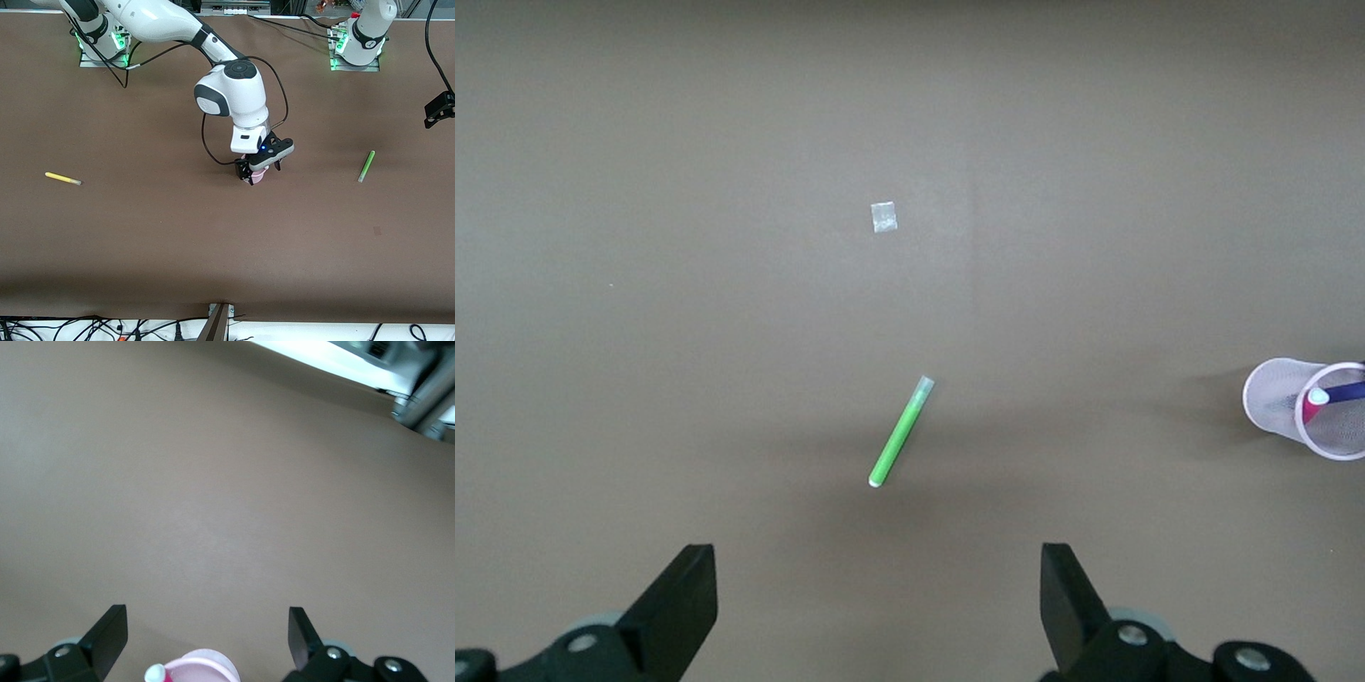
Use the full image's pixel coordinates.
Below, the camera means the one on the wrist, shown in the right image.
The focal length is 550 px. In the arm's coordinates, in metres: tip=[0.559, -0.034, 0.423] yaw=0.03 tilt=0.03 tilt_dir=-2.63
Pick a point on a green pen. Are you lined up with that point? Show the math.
Green pen: at (900, 433)
Going straight down, the gripper lands at: (915, 366)
Error right in the image ≈ -0.016 m
Error up in the image ≈ -0.071 m
Image right, in the arm's axes = (cos(yaw), sin(yaw)) = (cos(0.03), sin(0.03)) = (1.000, 0.030)
Image up, in the arm's axes = (-sin(yaw), cos(yaw)) = (-0.030, 1.000)
Move = error right × image right + error up × image up = -0.016 × (1.000, 0.030) + (-0.071) × (-0.030, 1.000) = (-0.014, -0.071) m
Goal = tip + move = (0.559, -0.034) + (-0.014, -0.071) = (0.545, -0.105) m
Length of the move = √((-0.014)² + (-0.071)²) = 0.072 m
Lined up (within 0.02 m)? 0.072 ≥ 0.02, so no
